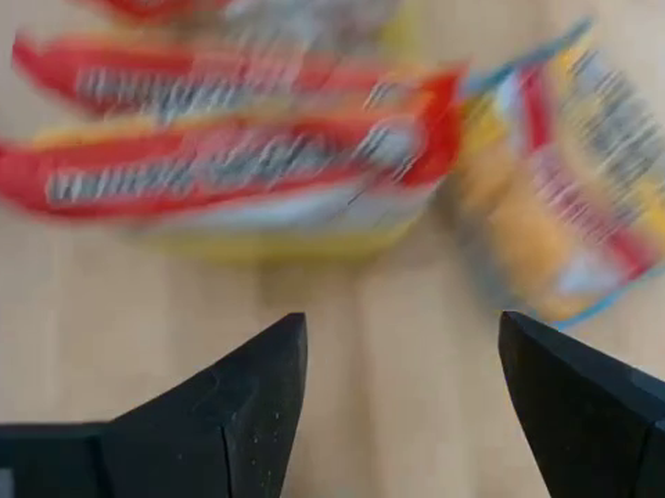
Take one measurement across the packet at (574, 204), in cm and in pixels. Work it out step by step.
True span ~ 12.1 cm
Edges: (504, 68), (619, 292)
Span in pixels = sqrt((619 - 504)**2 + (292 - 68)**2) = 252 px
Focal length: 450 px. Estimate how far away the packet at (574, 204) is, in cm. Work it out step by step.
Depth = focal length * true span / span in pixels = 450 * 12.1 / 252 = 21.6 cm
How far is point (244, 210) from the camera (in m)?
0.153
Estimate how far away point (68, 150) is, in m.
0.142
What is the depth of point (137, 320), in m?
0.216
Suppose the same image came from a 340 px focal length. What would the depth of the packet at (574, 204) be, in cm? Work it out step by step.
Depth = focal length * true span / span in pixels = 340 * 12.1 / 252 = 16.3 cm
